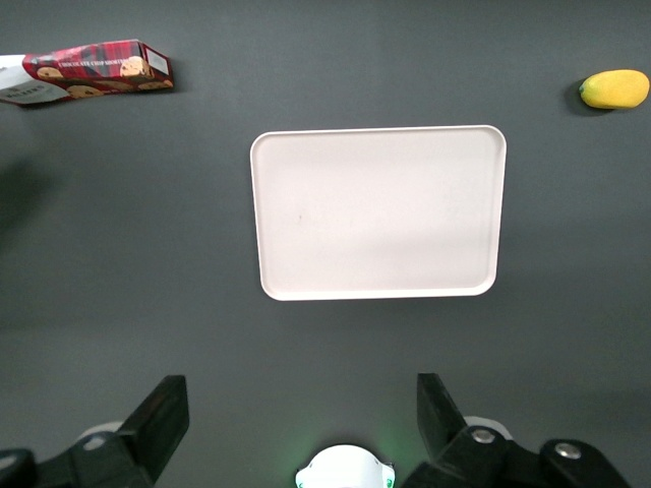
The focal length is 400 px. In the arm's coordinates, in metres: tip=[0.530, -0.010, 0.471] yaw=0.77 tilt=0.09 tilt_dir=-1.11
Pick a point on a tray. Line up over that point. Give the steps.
Tray: at (376, 212)
Going straight down, the gripper lands at: (326, 211)
Offset right in the image ≈ 0.074 m
Offset up in the image ≈ -0.002 m
Image right, in the arm's axes = (cos(yaw), sin(yaw)) = (cos(0.77), sin(0.77)) = (0.718, 0.696)
Image up, in the arm's axes = (-sin(yaw), cos(yaw)) = (-0.696, 0.718)
Move = offset right × image right + offset up × image up = 0.074 × (0.718, 0.696) + (-0.002) × (-0.696, 0.718) = (0.055, 0.050) m
Goal = tip + move = (0.530, -0.010) + (0.055, 0.050) = (0.585, 0.040) m
Length of the move = √(0.055² + 0.050²) = 0.074 m
Lined up already (within 0.02 m)? 0.074 ≥ 0.02, so no
